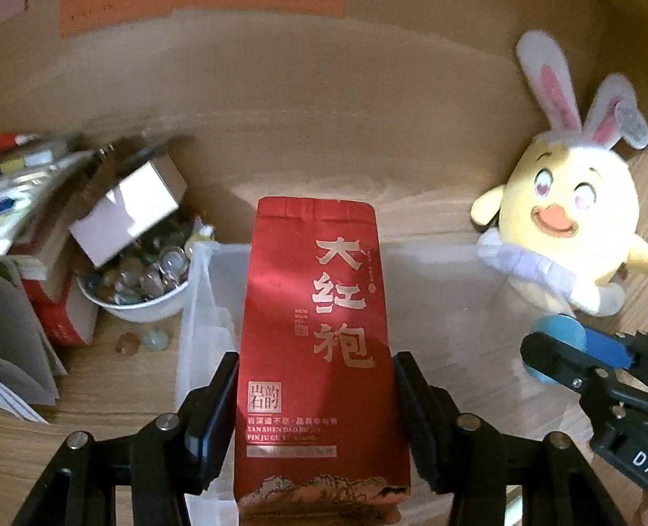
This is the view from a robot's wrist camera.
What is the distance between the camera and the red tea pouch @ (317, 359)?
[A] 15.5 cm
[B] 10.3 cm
B
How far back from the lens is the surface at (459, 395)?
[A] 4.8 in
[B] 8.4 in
B
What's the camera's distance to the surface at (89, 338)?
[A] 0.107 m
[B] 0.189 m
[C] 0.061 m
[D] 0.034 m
B
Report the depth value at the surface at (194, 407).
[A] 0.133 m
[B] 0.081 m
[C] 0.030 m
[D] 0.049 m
B
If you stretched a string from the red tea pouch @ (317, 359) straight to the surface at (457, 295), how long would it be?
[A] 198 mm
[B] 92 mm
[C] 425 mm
A
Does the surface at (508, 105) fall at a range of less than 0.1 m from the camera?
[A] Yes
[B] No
B
